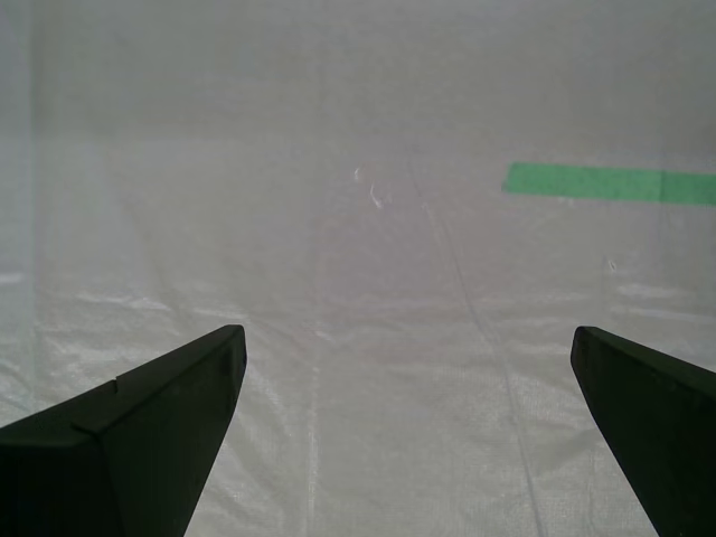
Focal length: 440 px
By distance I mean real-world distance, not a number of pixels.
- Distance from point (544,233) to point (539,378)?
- 8.9 centimetres
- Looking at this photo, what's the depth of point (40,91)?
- 26.2 centimetres
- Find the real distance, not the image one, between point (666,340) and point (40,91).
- 41.2 centimetres
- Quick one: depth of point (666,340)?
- 26.7 centimetres
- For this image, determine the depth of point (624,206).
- 26.2 centimetres
